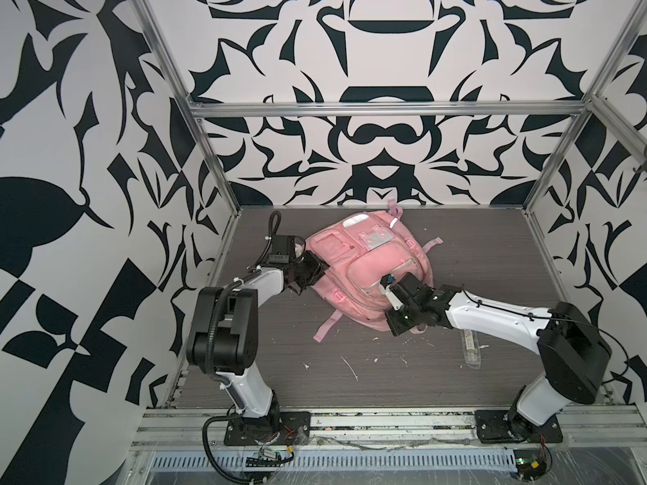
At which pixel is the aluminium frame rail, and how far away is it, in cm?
(165, 429), 76.6 cm
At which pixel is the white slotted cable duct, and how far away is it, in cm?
(233, 462), 71.3 cm
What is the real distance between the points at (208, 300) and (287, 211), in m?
0.780
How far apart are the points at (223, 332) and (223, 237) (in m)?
0.802
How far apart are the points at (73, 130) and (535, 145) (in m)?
1.245
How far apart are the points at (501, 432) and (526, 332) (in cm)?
41.5
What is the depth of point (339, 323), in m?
0.933
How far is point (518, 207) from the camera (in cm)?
128.7
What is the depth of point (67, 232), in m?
0.577
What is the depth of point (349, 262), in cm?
95.4
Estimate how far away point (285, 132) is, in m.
1.037
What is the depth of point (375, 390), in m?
0.820
